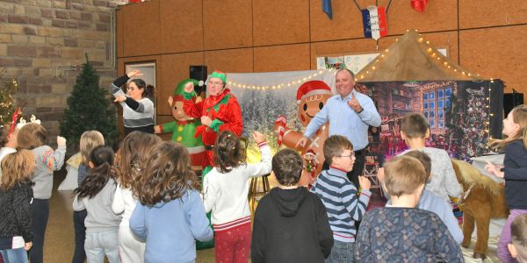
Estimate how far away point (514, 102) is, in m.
5.875
